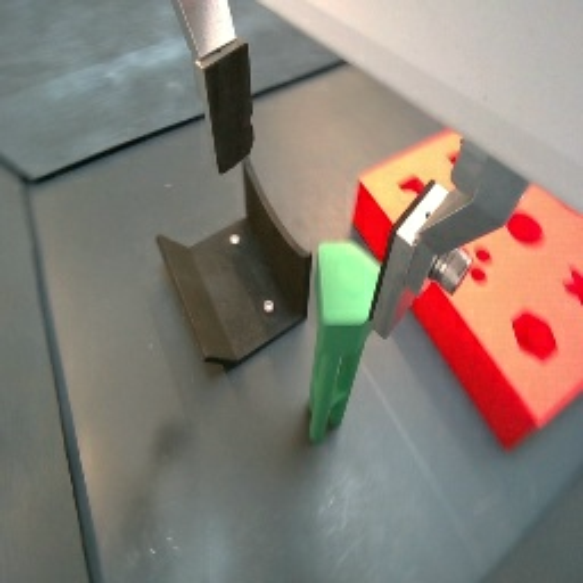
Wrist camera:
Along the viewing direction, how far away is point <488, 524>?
about 27.3 centimetres
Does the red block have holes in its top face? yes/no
Yes, the top of the red block has several holes in it.
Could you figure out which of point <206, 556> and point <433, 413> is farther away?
point <433, 413>
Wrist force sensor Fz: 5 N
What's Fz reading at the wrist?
The wrist force sensor reads 5 N on Fz.
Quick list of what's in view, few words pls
Gripper fingers, black holder, green part, red block with holes
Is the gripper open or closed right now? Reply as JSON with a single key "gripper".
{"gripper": "open"}
